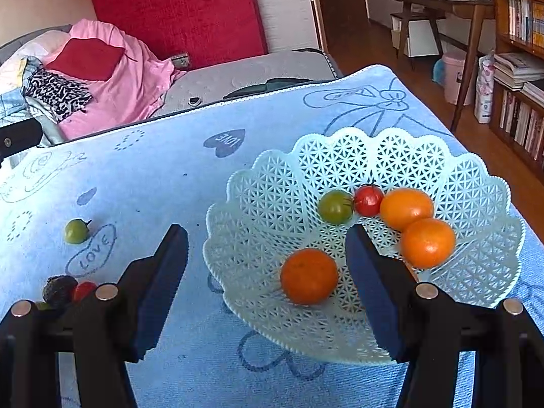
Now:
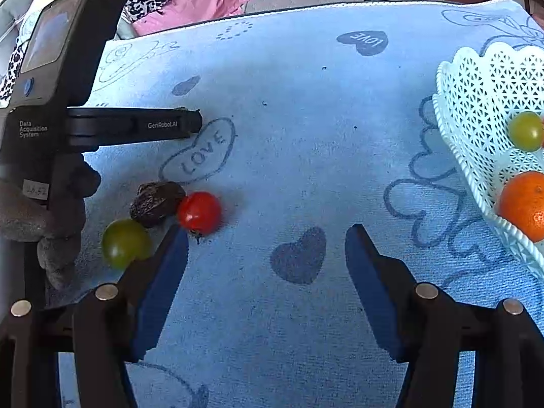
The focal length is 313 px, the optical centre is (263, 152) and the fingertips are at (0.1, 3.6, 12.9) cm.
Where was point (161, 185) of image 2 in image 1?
[60, 278]
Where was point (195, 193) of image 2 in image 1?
[83, 283]
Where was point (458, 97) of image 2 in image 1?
[259, 194]
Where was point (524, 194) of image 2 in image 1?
[290, 270]
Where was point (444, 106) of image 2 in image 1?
[235, 208]
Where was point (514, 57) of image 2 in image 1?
[327, 142]
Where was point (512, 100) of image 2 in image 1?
[327, 180]
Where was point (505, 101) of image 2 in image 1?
[318, 183]
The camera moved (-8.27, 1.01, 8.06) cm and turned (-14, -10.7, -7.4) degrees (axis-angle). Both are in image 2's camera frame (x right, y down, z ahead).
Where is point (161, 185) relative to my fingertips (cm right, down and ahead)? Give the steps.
Same point in image 1: (60, 278)
Lens distortion: too large to triangulate
Depth ~ 19.6 cm
Right of the camera ~ -6.7 cm
Down from the camera ~ 2.2 cm
From the fingertips = (right, down, depth) - fingertips = (-6.7, 2.2, 19.6) - (0.1, 3.6, 12.9) = (-6.8, -1.4, 6.7) cm
Between the fingers? no
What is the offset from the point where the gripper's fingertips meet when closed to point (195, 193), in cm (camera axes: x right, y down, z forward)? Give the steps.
Same point in image 1: (83, 283)
Lens distortion: too large to triangulate
Depth ~ 19.4 cm
Right of the camera = (x - centre x) * depth / focal length = (195 - 263) * 19.4 / 313 = -4.2 cm
Down from the camera = (y - centre y) * depth / focal length = (193 - 152) * 19.4 / 313 = 2.5 cm
From the fingertips = (right, down, depth) - fingertips = (-4.2, 2.5, 19.4) - (0.1, 3.6, 12.9) = (-4.3, -1.1, 6.5) cm
Between the fingers? no
